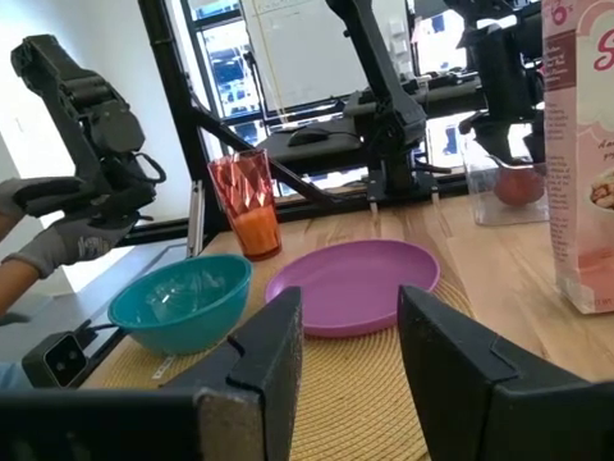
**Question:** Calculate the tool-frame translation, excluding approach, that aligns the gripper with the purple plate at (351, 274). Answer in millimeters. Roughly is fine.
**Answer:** To center the purple plate at (351, 274) on the tool axis, the gripper moves 36 millimetres right and 174 millimetres down.

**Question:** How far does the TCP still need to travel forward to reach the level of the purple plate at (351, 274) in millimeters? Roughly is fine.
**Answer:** The forward distance from the fingertips along the approach axis to the purple plate is 370 millimetres.

